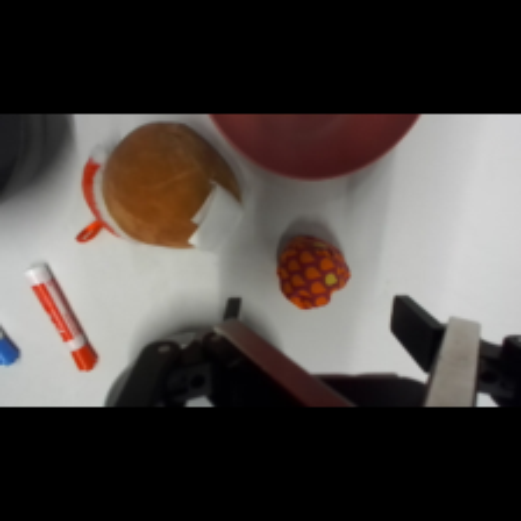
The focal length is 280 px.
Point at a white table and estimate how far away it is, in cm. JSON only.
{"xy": [454, 222], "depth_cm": 27.8}
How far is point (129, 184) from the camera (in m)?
0.186
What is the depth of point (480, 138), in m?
0.258
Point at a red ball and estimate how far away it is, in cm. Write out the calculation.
Pixel: (312, 270)
Edge pixels: (284, 246), (332, 294)
Apparent size = sqrt((332 - 284)^2 + (294 - 246)^2) = 68 px
Actual size ≈ 5.7 cm
Depth = focal length * actual size / apparent size = 280 * 5.7 / 68 = 23.5 cm
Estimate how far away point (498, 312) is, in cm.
30.7
